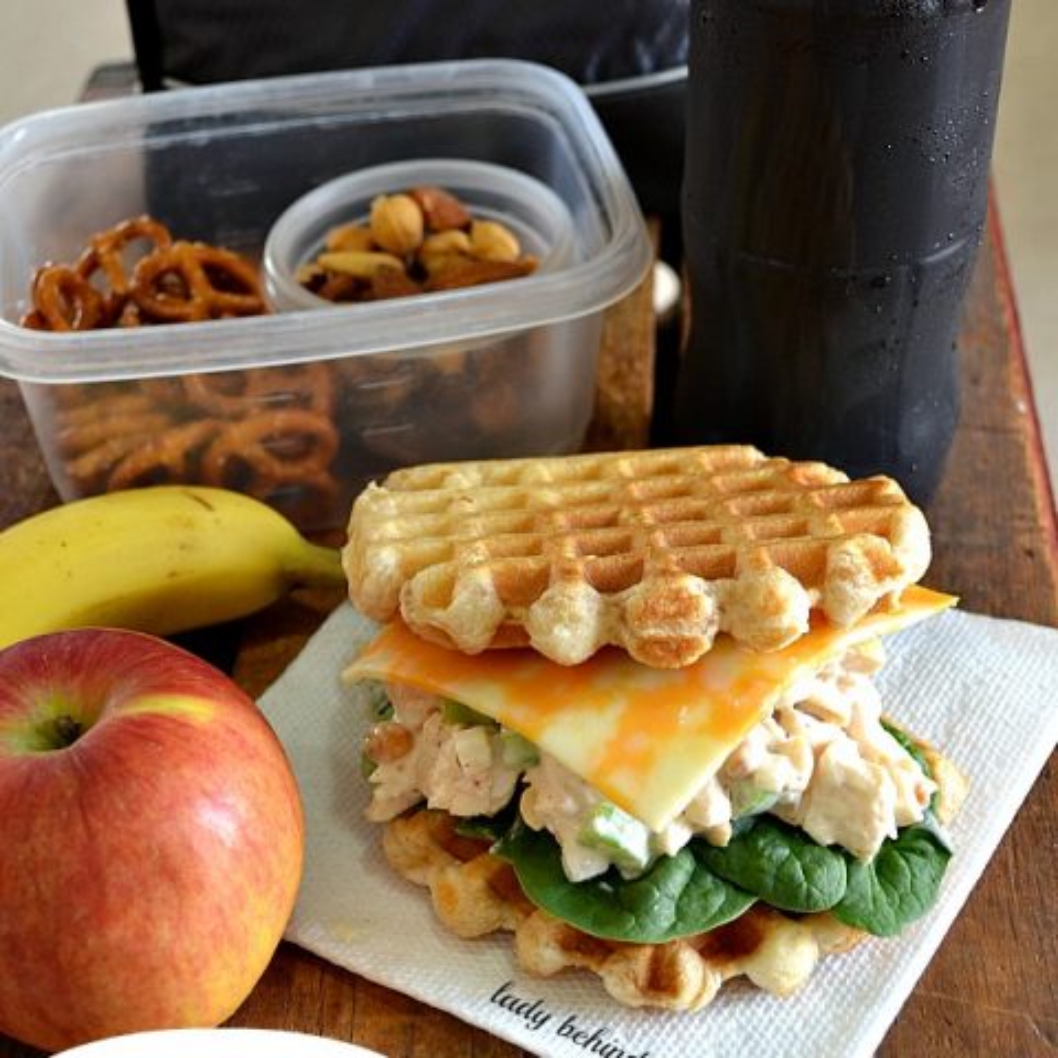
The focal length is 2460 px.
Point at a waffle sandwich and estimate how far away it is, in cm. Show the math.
Location: (649, 710)
Edges: (349, 543), (940, 873)
Apparent span = √((940 − 349)² + (873 − 543)²) = 677 px
True span ≈ 11.7 cm
Distance = focal length × true span ÷ apparent span = 2460 × 11.7 ÷ 677 = 42.5 cm
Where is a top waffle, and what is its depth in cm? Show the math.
Location: (631, 552)
Edges: (344, 556), (926, 547)
Apparent span = √((926 − 344)² + (556 − 547)²) = 582 px
True span ≈ 10.3 cm
Distance = focal length × true span ÷ apparent span = 2460 × 10.3 ÷ 582 = 43.5 cm
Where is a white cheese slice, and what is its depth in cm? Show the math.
Location: (629, 699)
Edges: (347, 677), (951, 602)
Apparent span = √((951 − 347)² + (677 − 602)²) = 609 px
True span ≈ 10.3 cm
Distance = focal length × true span ÷ apparent span = 2460 × 10.3 ÷ 609 = 41.6 cm
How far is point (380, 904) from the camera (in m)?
0.442
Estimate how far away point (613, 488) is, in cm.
46.6
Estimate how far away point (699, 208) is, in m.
0.499
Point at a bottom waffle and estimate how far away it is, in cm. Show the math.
Location: (618, 964)
Edges: (393, 867), (807, 977)
Apparent span = √((807 − 393)² + (977 − 867)²) = 428 px
True span ≈ 7.4 cm
Distance = focal length × true span ÷ apparent span = 2460 × 7.4 ÷ 428 = 42.5 cm
